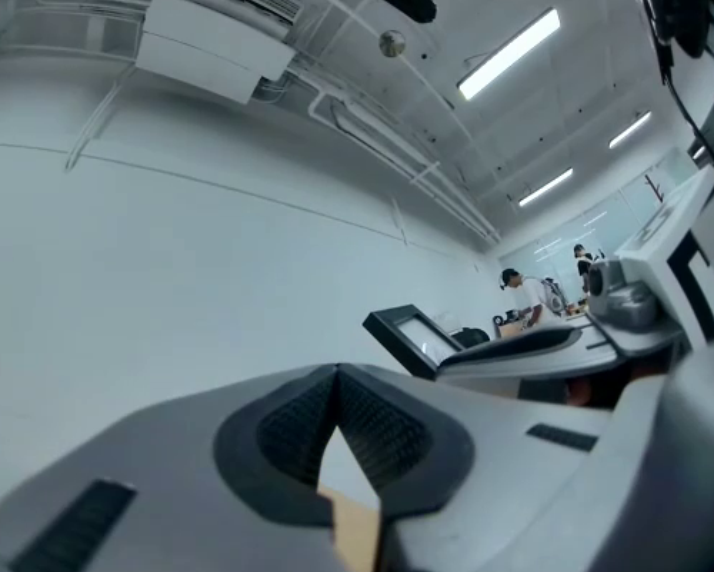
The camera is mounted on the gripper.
What's the camera depth reading for point (451, 220)? In cm, please. Digits only. 371
What's farther from the viewpoint: point (404, 243) or point (361, 93)? point (404, 243)
Has point (174, 280) got more than 30 cm of space between it and the camera? Answer yes or no. Yes.
distance camera point (322, 246)
In cm, please. Digits only. 126
So how far is point (504, 329) from point (361, 93)? In cm, please. Digits only. 373
I want the one farther from the camera, point (504, 329) or point (379, 298). point (504, 329)
